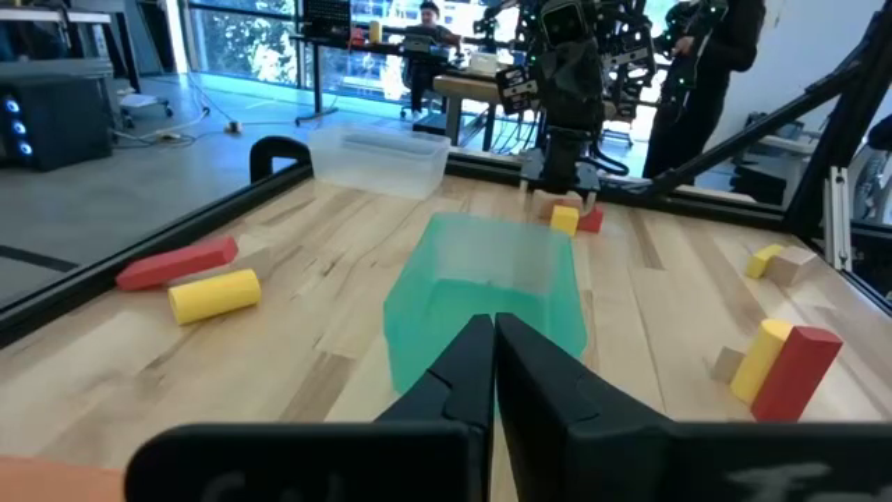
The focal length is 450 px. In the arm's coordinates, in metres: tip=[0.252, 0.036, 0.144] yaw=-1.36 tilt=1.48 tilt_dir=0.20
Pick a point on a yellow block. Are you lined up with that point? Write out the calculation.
Yellow block: at (775, 328)
Going straight down, the gripper lands: below the image
Error right in the image: about 0.231 m
Error up in the image: about 0.175 m
Image right, in the arm's axes = (cos(yaw), sin(yaw)) = (cos(-1.36), sin(-1.36)) = (0.209, -0.978)
Image up, in the arm's axes = (-sin(yaw), cos(yaw)) = (0.978, 0.209)
Move = error right * image right + error up * image up = 0.231 * (0.209, -0.978) + 0.175 * (0.978, 0.209) = (0.219, -0.189) m
Goal = tip + move = (0.252, 0.036) + (0.219, -0.189) = (0.471, -0.153) m
Length of the move = sqrt(0.219^2 + (-0.189)^2) = 0.289 m
Lined up (within 0.02 m)? 0.289 >= 0.02, so no
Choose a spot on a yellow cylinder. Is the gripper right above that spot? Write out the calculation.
Yellow cylinder: at (202, 299)
Going straight down, the gripper lands: below the image
Error right in the image: about -0.185 m
Error up in the image: about 0.201 m
Image right, in the arm's axes = (cos(yaw), sin(yaw)) = (cos(-1.36), sin(-1.36)) = (0.209, -0.978)
Image up, in the arm's axes = (-sin(yaw), cos(yaw)) = (0.978, 0.209)
Move = error right * image right + error up * image up = -0.185 * (0.209, -0.978) + 0.201 * (0.978, 0.209) = (0.158, 0.223) m
Goal = tip + move = (0.252, 0.036) + (0.158, 0.223) = (0.410, 0.259) m
Length of the move = sqrt(0.158^2 + 0.223^2) = 0.273 m
Lined up (within 0.02 m)? 0.273 >= 0.02, so no
